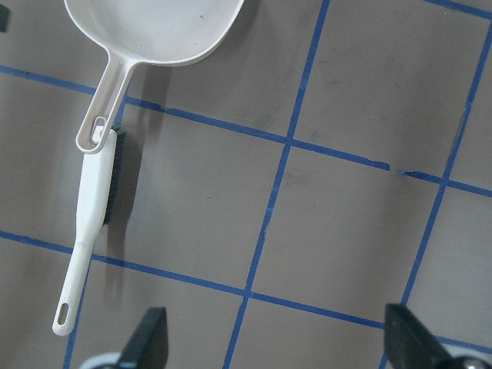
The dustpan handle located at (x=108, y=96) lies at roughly 43.5 centimetres from the camera.
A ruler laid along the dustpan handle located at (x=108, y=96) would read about 12.4 centimetres.
